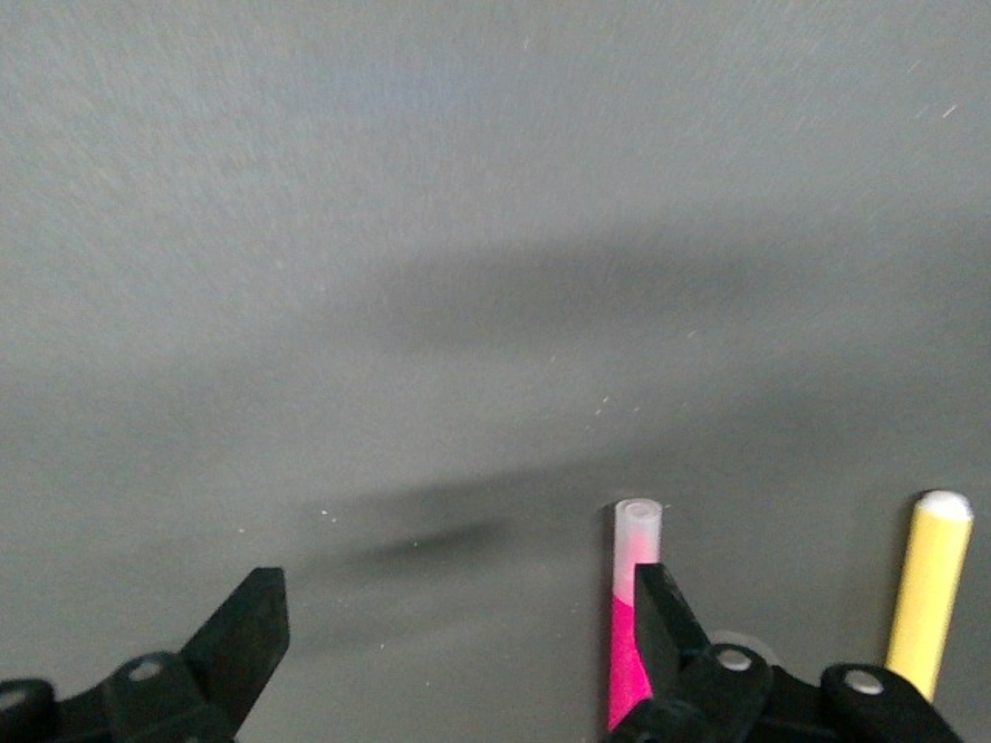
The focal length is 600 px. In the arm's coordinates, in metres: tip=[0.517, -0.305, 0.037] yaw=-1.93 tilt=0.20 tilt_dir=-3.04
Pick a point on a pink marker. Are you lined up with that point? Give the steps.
Pink marker: at (638, 514)
Spot straight below the gripper: (458, 521)
Offset right in the image ≈ 0.063 m
Offset up in the image ≈ -0.001 m
Image right, in the arm's axes = (cos(yaw), sin(yaw)) = (cos(-1.93), sin(-1.93)) = (-0.352, -0.936)
Image up, in the arm's axes = (-sin(yaw), cos(yaw)) = (0.936, -0.352)
Move = offset right × image right + offset up × image up = 0.063 × (-0.352, -0.936) + (-0.001) × (0.936, -0.352) = (-0.023, -0.059) m
Goal = tip + move = (0.517, -0.305) + (-0.023, -0.059) = (0.494, -0.364) m
Distance to move = √((-0.023)² + (-0.059)²) = 0.063 m
Lined up (within 0.02 m)? 0.063 ≥ 0.02, so no
